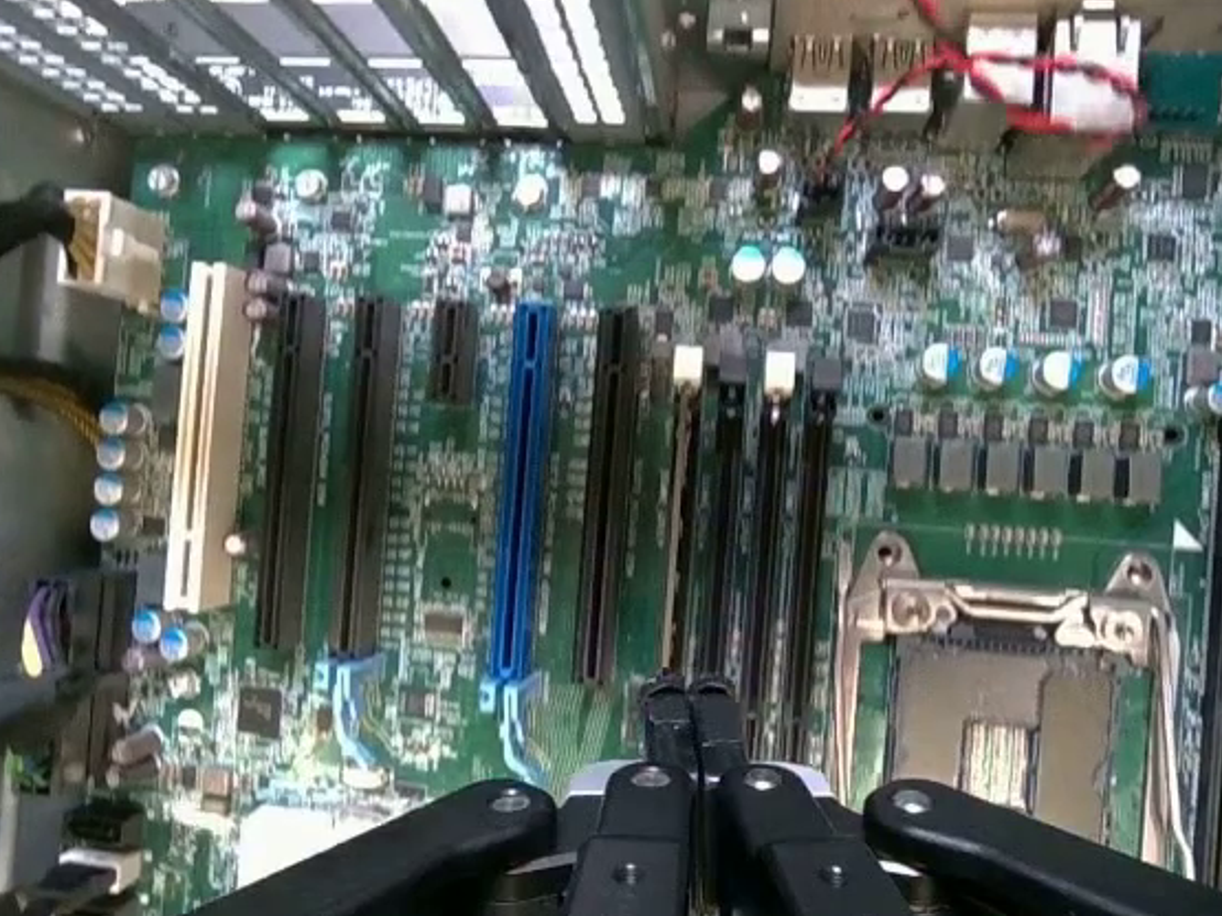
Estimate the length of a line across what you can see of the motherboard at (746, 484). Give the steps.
Physical size ≈ 27.2 cm
Endpoints: (95, 519), (1218, 459)
Apparent size = √((1218 - 95)² + (519 - 459)²) = 1125 px
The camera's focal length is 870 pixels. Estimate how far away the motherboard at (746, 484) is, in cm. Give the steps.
Depth = focal length · physical size / apparent size = 870 · 27.2 / 1125 = 21.0 cm
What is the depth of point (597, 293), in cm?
21.5
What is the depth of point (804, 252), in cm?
20.8
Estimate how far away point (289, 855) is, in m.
0.212
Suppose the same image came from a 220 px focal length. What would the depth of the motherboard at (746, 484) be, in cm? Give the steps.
Depth = focal length · physical size / apparent size = 220 · 27.2 / 1125 = 5.3 cm
